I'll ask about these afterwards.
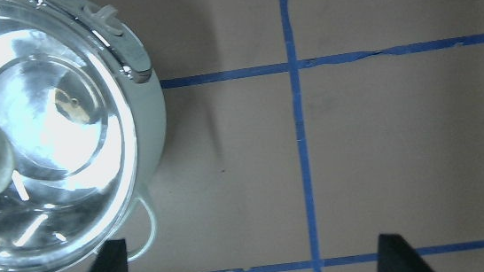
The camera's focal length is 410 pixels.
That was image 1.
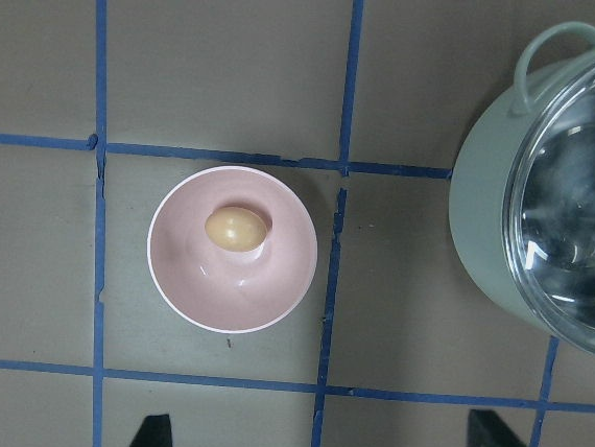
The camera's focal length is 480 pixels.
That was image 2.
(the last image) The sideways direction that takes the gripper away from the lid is left.
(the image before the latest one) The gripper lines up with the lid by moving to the left.
